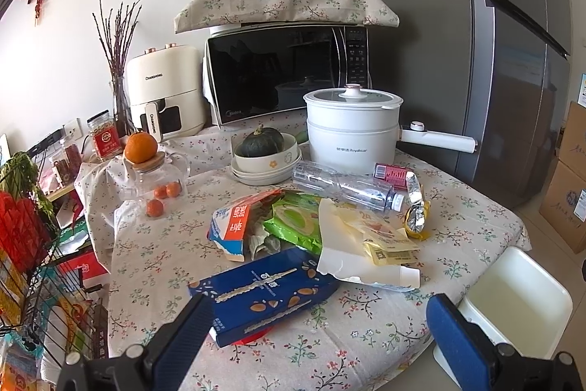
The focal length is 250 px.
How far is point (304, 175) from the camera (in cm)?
50.1
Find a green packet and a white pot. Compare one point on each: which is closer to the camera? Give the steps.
Green packet: pixel (294, 222), depth ≈ 35.8 cm
White pot: pixel (354, 129), depth ≈ 49.8 cm
Depths: 35.8 < 49.8
Closer: green packet
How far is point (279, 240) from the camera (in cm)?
39.9
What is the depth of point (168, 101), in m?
0.558
